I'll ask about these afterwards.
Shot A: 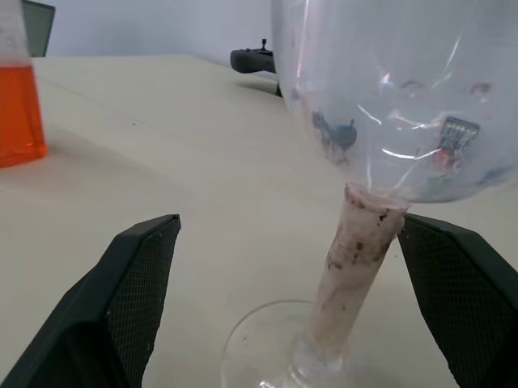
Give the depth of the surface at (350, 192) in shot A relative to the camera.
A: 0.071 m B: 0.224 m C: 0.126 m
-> A: 0.071 m
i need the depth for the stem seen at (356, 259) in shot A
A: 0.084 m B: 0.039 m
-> A: 0.084 m
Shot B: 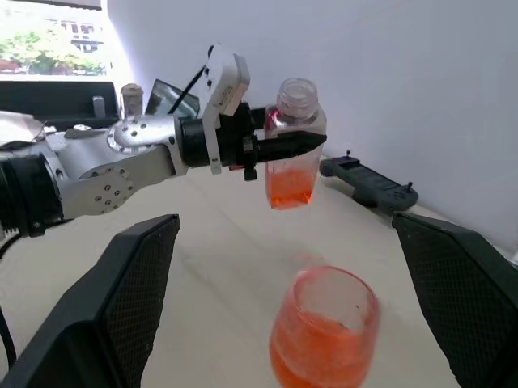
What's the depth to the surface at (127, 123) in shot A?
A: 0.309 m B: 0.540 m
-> A: 0.309 m
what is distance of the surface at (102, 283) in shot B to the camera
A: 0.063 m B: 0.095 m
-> A: 0.063 m
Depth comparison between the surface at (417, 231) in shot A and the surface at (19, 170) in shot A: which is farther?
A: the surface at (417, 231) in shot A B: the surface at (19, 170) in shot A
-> B: the surface at (19, 170) in shot A
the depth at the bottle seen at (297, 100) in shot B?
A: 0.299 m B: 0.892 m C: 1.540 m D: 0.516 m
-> A: 0.299 m
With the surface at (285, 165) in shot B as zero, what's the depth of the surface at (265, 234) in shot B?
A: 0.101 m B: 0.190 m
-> B: 0.190 m
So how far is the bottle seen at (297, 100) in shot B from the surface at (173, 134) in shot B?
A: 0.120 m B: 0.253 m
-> A: 0.120 m
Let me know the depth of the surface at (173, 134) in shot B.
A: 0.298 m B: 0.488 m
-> A: 0.298 m
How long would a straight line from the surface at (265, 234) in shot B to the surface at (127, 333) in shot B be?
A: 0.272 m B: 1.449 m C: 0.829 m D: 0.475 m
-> D: 0.475 m
